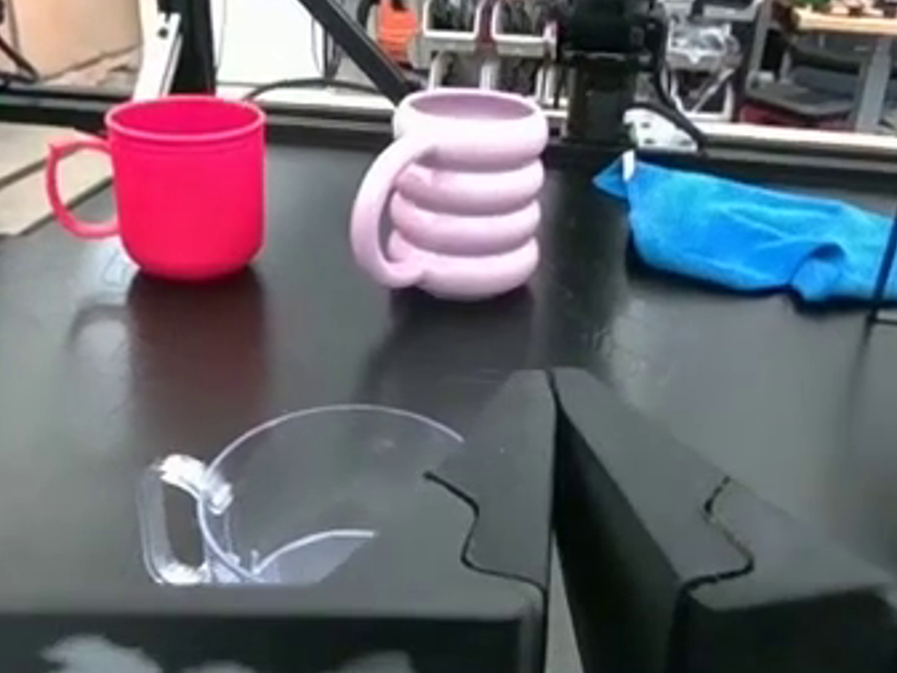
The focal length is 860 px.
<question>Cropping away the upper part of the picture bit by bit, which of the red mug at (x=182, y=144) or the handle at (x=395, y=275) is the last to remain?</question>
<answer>The handle.</answer>
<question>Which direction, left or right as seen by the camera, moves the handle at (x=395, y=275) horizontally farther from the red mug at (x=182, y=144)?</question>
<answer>Right.</answer>
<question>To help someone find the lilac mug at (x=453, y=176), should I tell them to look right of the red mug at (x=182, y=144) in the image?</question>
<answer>Yes.</answer>
